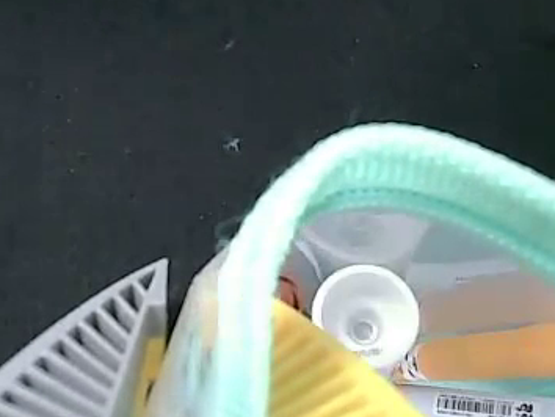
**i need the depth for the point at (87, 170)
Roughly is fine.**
Approximately 18 cm

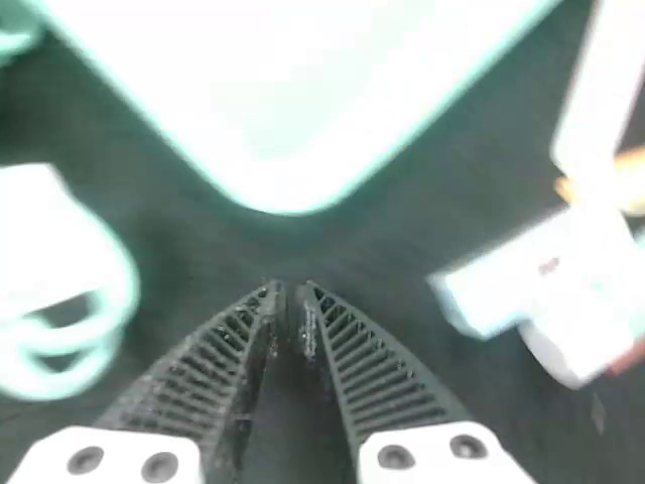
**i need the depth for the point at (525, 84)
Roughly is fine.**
Approximately 16 cm

